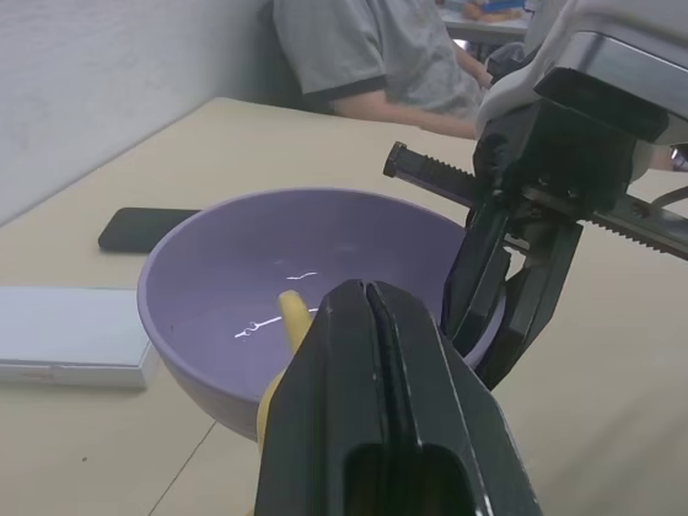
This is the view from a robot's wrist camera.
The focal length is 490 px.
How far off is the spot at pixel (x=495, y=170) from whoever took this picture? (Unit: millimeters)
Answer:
It's 176 millimeters away.
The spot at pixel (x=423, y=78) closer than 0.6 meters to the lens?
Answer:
No
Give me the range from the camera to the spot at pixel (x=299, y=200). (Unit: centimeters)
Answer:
That's 22.7 centimeters.
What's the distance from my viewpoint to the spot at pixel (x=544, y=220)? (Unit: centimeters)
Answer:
It's roughly 17.1 centimeters from the lens.
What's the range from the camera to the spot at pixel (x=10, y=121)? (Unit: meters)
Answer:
I'd estimate 0.519 meters.
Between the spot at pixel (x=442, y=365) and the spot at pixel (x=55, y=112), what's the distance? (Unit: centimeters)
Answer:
I'd say 64.1 centimeters.
